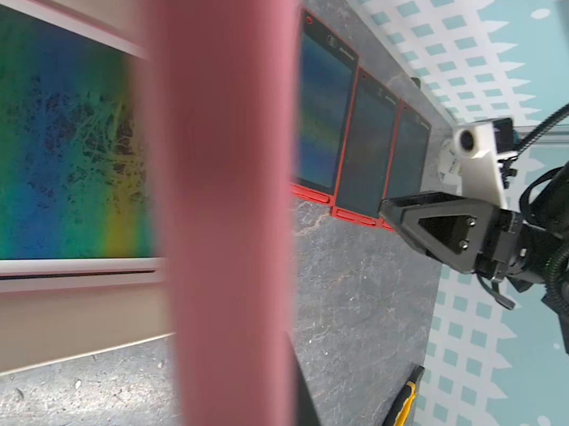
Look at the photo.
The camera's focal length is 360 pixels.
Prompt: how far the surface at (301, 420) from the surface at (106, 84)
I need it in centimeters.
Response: 29.9

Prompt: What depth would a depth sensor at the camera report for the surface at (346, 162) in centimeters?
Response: 57.0

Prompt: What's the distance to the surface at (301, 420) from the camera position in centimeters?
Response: 6.7

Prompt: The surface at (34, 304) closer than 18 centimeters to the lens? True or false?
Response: False

